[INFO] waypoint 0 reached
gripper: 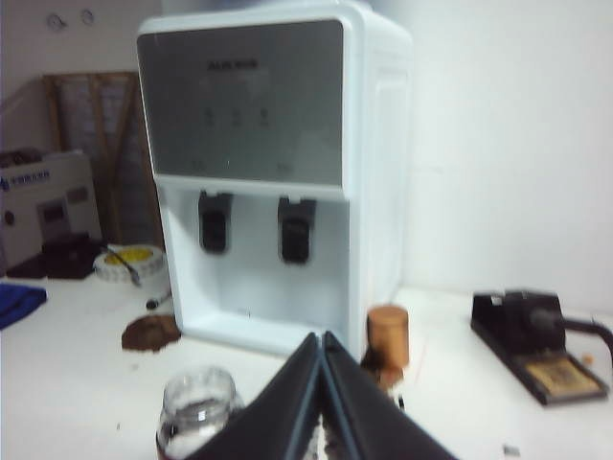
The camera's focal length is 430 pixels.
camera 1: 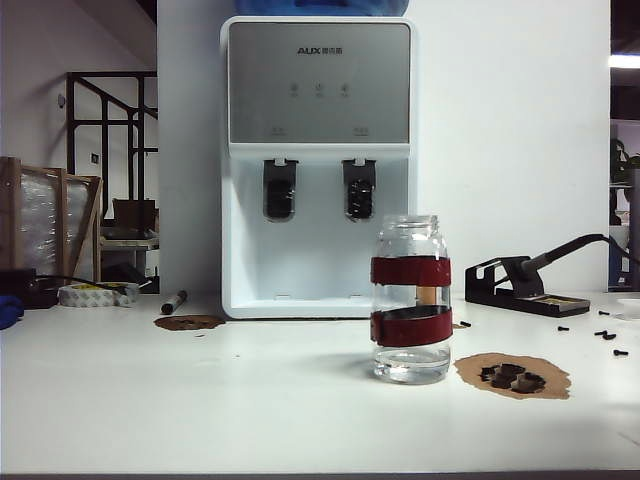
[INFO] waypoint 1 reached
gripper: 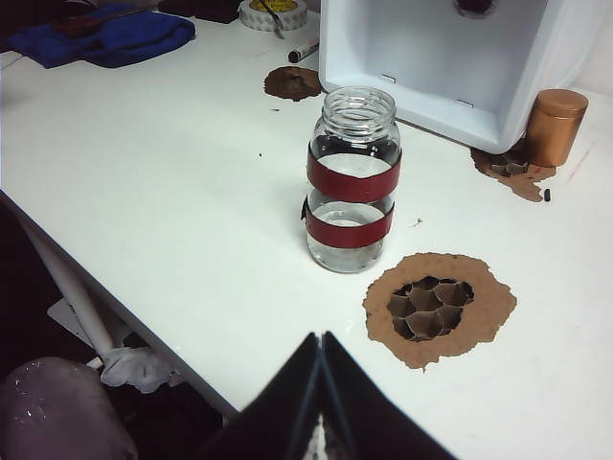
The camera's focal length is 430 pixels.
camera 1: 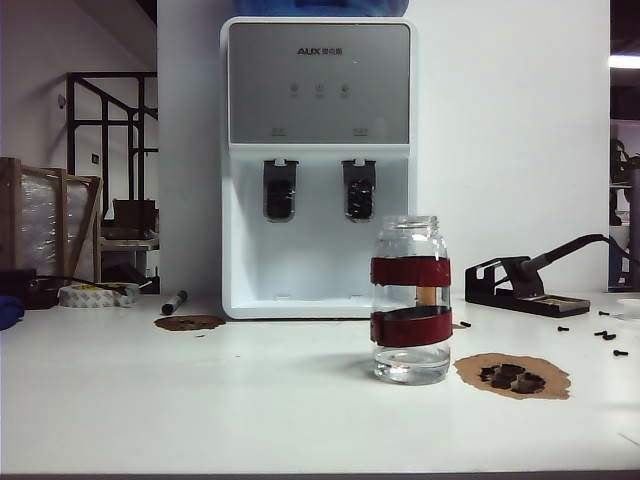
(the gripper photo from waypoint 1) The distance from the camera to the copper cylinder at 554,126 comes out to 0.427 metres.
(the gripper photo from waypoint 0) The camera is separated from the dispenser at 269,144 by 0.432 metres.
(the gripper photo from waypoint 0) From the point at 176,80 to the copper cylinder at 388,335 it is 0.356 metres.
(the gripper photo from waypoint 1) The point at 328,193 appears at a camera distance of 0.288 metres.
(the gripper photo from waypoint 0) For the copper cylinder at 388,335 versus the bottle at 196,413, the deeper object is the copper cylinder.
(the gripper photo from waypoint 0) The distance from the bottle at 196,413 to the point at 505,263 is 0.523 metres.
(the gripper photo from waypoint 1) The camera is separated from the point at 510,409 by 0.265 metres.
